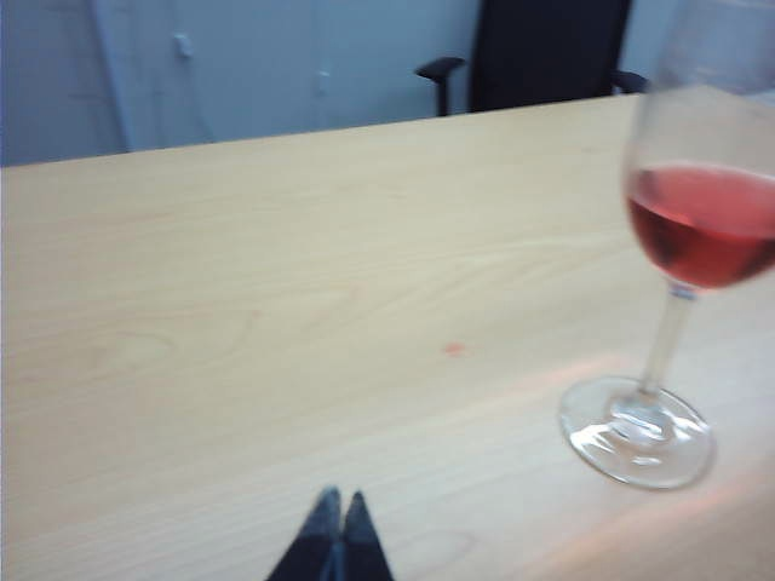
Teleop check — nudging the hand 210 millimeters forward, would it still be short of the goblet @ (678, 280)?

No

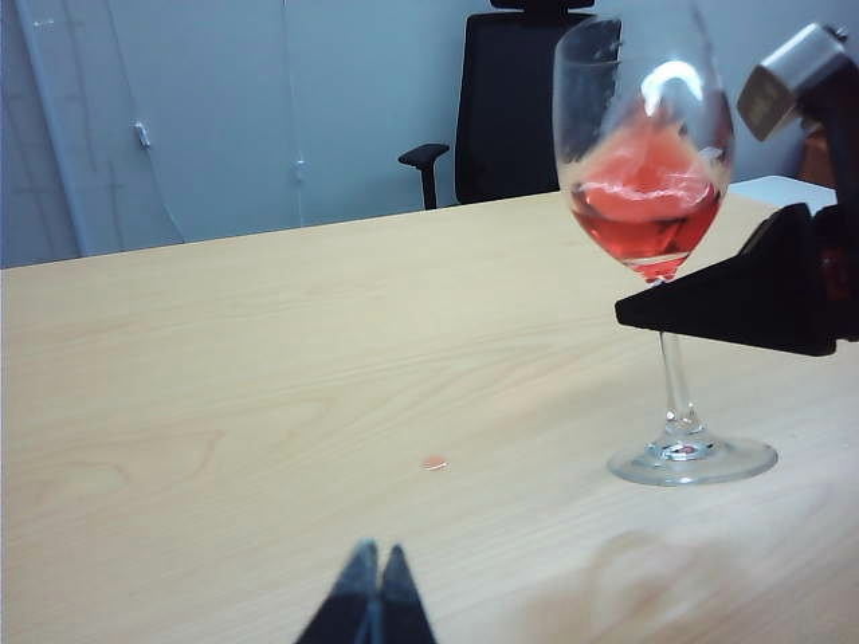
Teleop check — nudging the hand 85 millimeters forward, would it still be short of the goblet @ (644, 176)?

Yes

